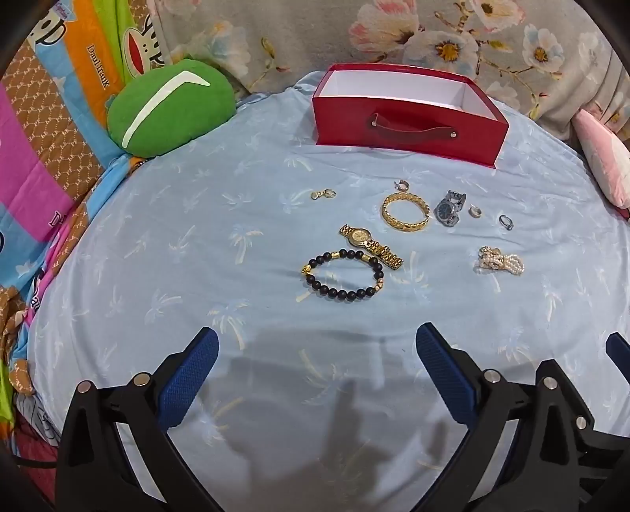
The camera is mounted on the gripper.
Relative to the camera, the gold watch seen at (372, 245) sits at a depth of 24cm.
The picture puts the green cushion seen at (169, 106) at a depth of 43cm.
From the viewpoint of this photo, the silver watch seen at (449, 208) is 24cm away.
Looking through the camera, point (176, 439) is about 13cm away.
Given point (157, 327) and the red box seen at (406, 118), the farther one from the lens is the red box seen at (406, 118).
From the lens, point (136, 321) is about 21cm away.
